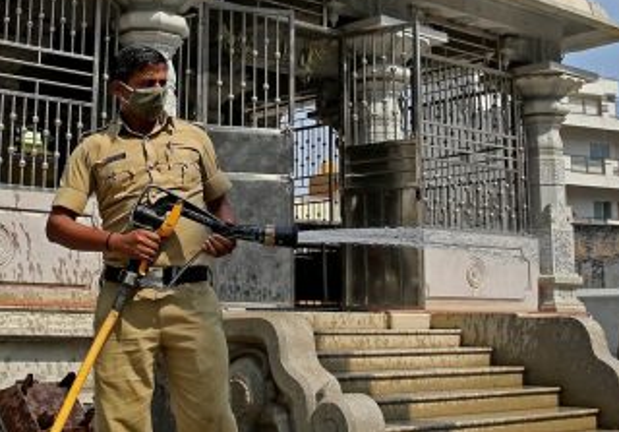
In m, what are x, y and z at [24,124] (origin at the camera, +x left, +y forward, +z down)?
(2.05, 7.18, -0.65)

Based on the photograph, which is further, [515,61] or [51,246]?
[515,61]

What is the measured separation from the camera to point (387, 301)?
9387 millimetres

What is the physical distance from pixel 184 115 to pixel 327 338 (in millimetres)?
2877

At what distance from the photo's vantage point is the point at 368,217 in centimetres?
968

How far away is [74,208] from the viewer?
3.47 m

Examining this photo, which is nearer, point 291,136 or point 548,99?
point 291,136

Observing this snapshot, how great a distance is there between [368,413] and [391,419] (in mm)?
1346

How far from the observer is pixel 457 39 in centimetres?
1134

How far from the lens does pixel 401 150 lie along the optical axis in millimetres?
9367

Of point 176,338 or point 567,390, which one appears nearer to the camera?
point 176,338

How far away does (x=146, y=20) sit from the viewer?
308 inches

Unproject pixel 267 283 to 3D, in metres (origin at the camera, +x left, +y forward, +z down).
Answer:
(0.35, 8.55, 0.55)

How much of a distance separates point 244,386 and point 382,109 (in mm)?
4570

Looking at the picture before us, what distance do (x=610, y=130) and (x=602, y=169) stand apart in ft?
7.38

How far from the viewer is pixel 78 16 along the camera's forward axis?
27.1ft

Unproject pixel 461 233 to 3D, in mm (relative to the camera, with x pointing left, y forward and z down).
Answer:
(-1406, 9917, 147)

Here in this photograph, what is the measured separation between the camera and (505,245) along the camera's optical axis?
1042 cm

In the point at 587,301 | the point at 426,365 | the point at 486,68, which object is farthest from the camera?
the point at 587,301

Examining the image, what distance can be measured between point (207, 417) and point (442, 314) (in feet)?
18.2

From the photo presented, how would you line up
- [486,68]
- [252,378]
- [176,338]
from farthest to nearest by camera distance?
[486,68]
[252,378]
[176,338]

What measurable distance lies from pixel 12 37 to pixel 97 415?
6.98 meters

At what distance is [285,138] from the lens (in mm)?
8673
